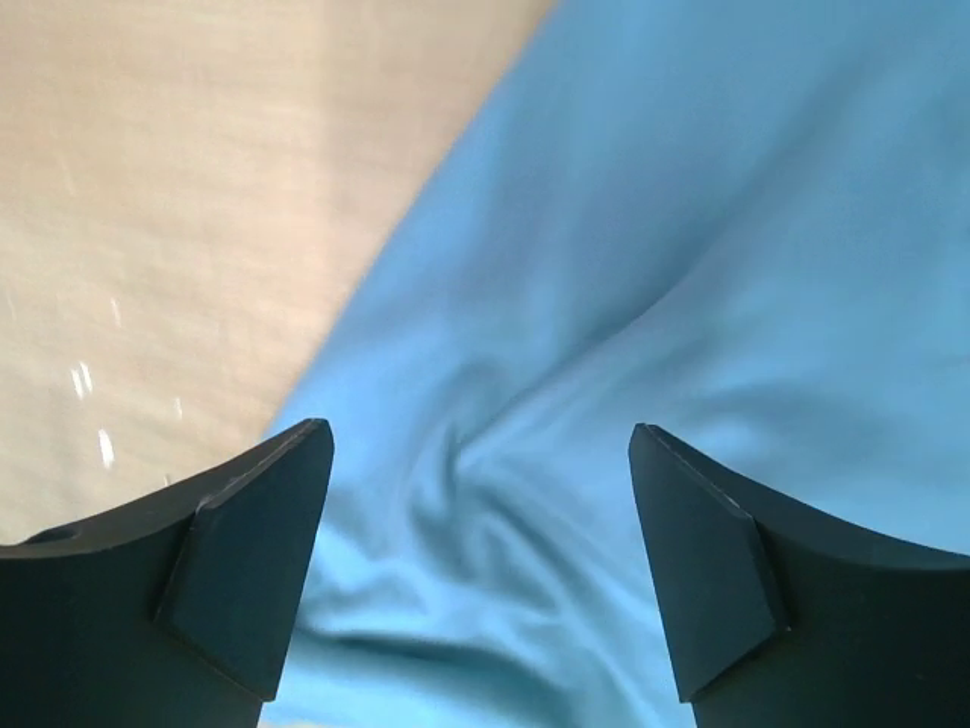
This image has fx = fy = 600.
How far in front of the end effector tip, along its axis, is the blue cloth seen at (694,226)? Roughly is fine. About 0.06m.
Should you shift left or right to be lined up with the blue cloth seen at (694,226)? Right.
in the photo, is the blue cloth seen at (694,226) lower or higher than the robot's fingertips Higher.
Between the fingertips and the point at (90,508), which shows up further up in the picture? The fingertips.
